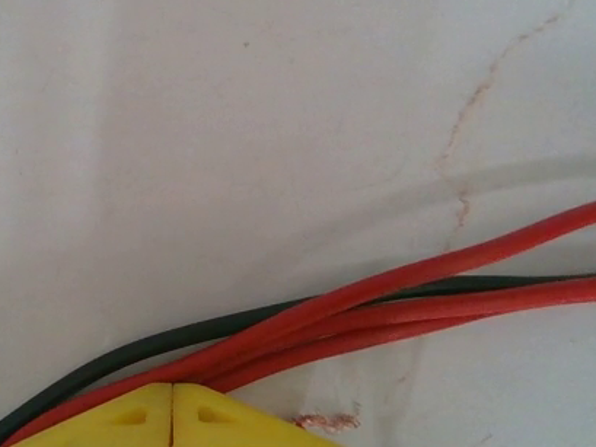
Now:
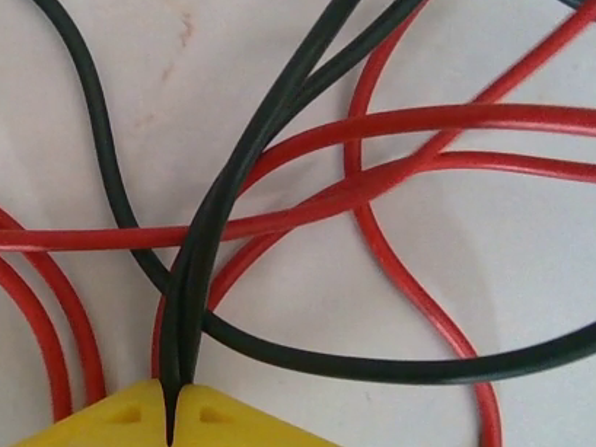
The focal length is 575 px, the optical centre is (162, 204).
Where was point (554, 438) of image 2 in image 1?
out of view
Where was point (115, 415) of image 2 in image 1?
on the gripper
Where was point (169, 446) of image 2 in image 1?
on the gripper
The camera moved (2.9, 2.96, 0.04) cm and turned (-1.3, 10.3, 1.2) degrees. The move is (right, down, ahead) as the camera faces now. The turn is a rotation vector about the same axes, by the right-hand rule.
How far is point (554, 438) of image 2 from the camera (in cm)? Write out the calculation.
Match in image 1: out of view, so can't triangulate
Depth by eye: about 10.9 cm
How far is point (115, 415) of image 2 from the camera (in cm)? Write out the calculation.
Match in image 1: it moves with the camera, so can't triangulate
Depth by eye: about 8.1 cm
